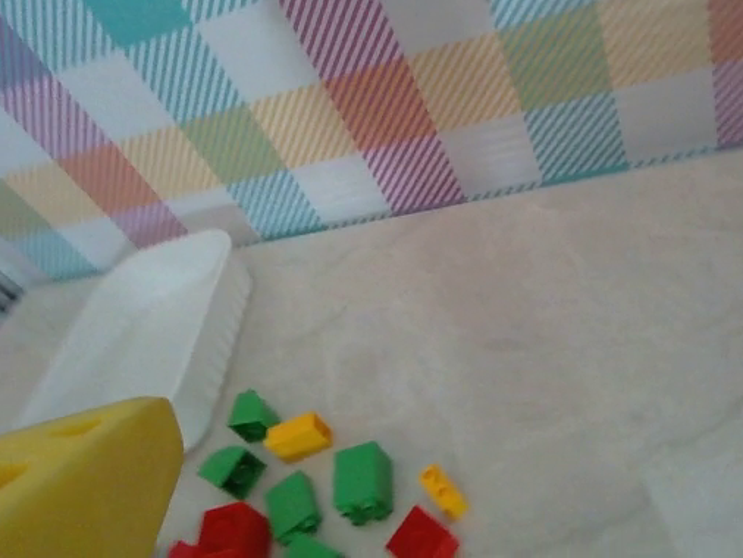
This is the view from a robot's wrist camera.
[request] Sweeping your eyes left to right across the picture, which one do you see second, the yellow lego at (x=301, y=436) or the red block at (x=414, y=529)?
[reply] the red block
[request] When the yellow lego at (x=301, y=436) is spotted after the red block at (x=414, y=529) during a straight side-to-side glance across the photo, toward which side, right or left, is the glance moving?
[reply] left
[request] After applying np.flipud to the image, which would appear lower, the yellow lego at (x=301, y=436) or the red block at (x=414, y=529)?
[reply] the yellow lego
